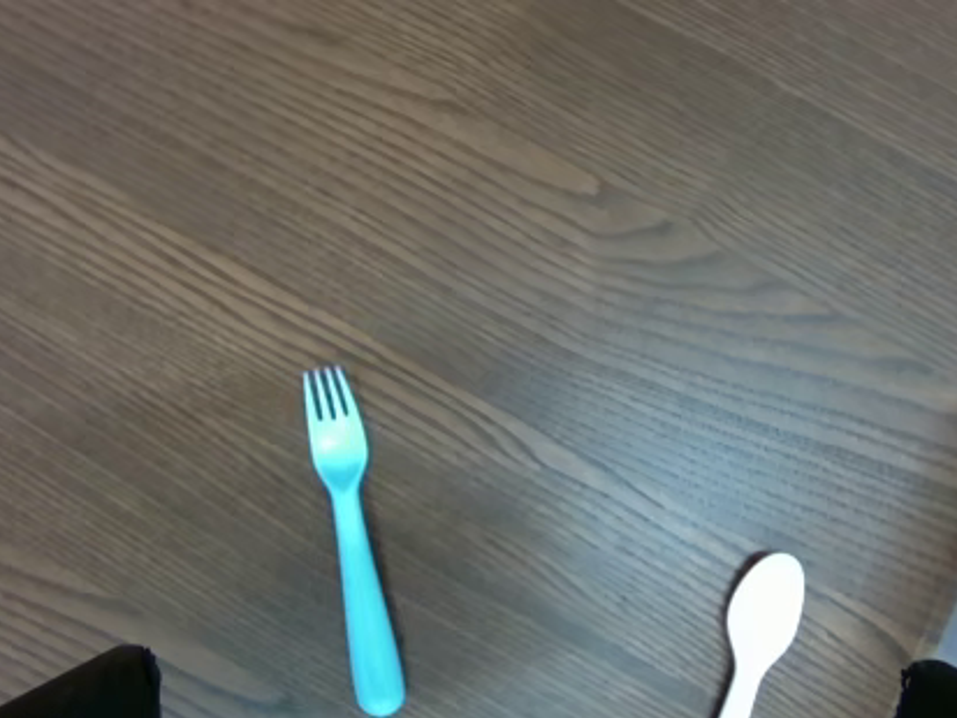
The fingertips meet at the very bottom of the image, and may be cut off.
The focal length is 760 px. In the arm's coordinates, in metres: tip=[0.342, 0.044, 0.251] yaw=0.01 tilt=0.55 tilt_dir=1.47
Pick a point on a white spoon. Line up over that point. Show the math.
White spoon: at (765, 605)
Where the gripper would land: (494, 541)
Error right in the picture ≈ 0.126 m
Error up in the picture ≈ -0.028 m
Picture right, in the arm's axes = (cos(yaw), sin(yaw)) = (cos(0.01), sin(0.01)) = (1.000, 0.010)
Picture up, in the arm's axes = (-sin(yaw), cos(yaw)) = (-0.010, 1.000)
Move = error right × picture right + error up × picture up = 0.126 × (1.000, 0.010) + (-0.028) × (-0.010, 1.000) = (0.126, -0.027) m
New position = tip + move = (0.342, 0.044) + (0.126, -0.027) = (0.468, 0.017) m
Length of the move = √(0.126² + (-0.027)²) = 0.129 m
Already lined up (within 0.02 m)? 0.129 ≥ 0.02, so no
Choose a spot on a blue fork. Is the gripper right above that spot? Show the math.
Blue fork: at (337, 431)
Where the gripper would land: (494, 541)
Error right in the picture ≈ -0.073 m
Error up in the picture ≈ 0.050 m
Picture right, in the arm's axes = (cos(yaw), sin(yaw)) = (cos(0.01), sin(0.01)) = (1.000, 0.010)
Picture up, in the arm's axes = (-sin(yaw), cos(yaw)) = (-0.010, 1.000)
Move = error right × picture right + error up × picture up = -0.073 × (1.000, 0.010) + 0.050 × (-0.010, 1.000) = (-0.073, 0.049) m
New position = tip + move = (0.342, 0.044) + (-0.073, 0.049) = (0.269, 0.093) m
Length of the move = √((-0.073)² + 0.049²) = 0.088 m
Lined up (within 0.02 m)? 0.088 ≥ 0.02, so no
